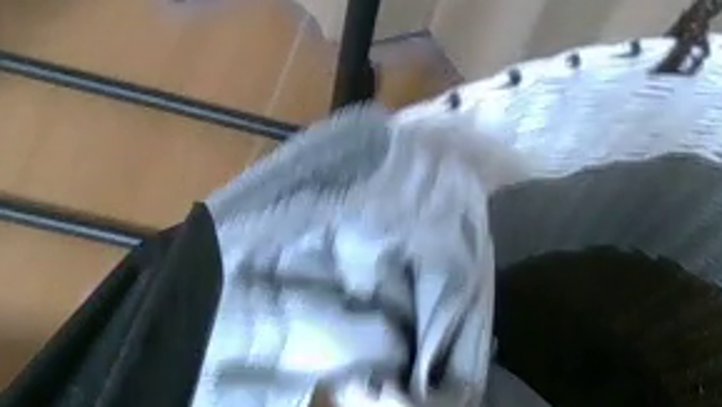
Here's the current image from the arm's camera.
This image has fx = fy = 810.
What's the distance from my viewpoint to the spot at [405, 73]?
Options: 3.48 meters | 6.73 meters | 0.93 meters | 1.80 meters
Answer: 0.93 meters
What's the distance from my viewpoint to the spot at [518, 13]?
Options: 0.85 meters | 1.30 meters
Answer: 0.85 meters
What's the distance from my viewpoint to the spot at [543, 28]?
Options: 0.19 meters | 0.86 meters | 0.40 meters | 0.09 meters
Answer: 0.86 meters
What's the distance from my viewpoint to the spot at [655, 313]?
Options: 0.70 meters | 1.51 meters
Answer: 0.70 meters
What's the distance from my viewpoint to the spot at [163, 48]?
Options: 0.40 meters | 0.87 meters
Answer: 0.87 meters
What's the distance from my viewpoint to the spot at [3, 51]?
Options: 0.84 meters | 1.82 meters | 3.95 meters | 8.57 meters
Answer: 0.84 meters
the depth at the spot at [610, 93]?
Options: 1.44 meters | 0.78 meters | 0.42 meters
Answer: 0.42 meters
